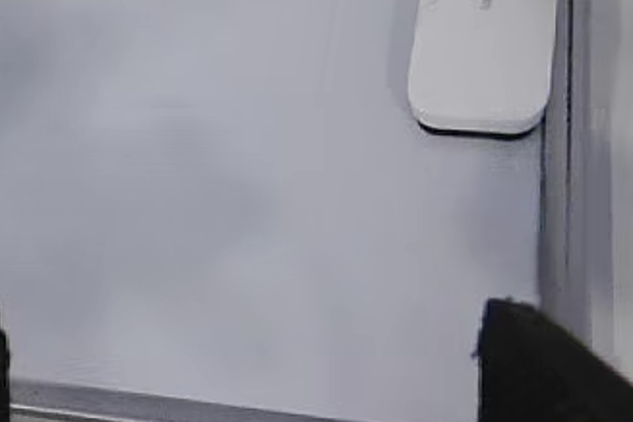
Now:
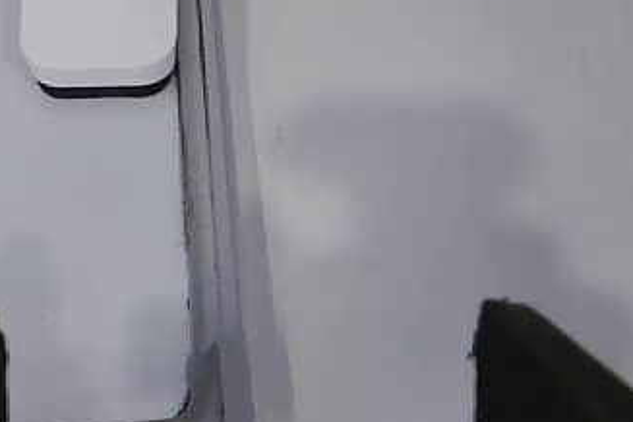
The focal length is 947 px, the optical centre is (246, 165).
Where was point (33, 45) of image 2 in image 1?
[418, 96]
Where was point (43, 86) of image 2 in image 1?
[422, 125]
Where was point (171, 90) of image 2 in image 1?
[536, 136]
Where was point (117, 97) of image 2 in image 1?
[486, 139]
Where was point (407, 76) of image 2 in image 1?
out of view
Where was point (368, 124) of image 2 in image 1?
out of view
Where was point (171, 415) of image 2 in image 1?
out of view
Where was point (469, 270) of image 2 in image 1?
out of view
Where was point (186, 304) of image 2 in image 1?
hidden
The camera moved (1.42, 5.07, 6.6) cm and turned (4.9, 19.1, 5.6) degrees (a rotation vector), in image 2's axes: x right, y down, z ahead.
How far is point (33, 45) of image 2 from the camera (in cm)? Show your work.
Match in image 1: (418, 96)
Lens distortion: small
With the camera's turn undone = (418, 96) rotated by (-4.9, -19.1, -5.6) degrees = (96, 177)
Parallax in y = 177 − 45 = 132 px
Pixels from centre = 177 − 165 = 12 px
Depth = (focal length × move down − pixels from centre × move ahead) ÷ parallax = (947 × 5.07 − 12 × 6.6) ÷ 132 = (4801.29 − 79.2) ÷ 132 = 4722.09 ÷ 132 = 35.8 cm
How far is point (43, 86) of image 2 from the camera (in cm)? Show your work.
Match in image 1: (422, 125)
Lens distortion: small
With the camera's turn undone = (422, 125) rotated by (-4.9, -19.1, -5.6) degrees = (103, 205)
Parallax in y = 205 − 86 = 119 px
Pixels from centre = 205 − 165 = 40 px
Depth = (focal length × move down − pixels from centre × move ahead) ÷ parallax = (947 × 5.07 − 40 × 6.6) ÷ 119 = (4801.29 − 264) ÷ 119 = 4537.29 ÷ 119 = 38.1 cm
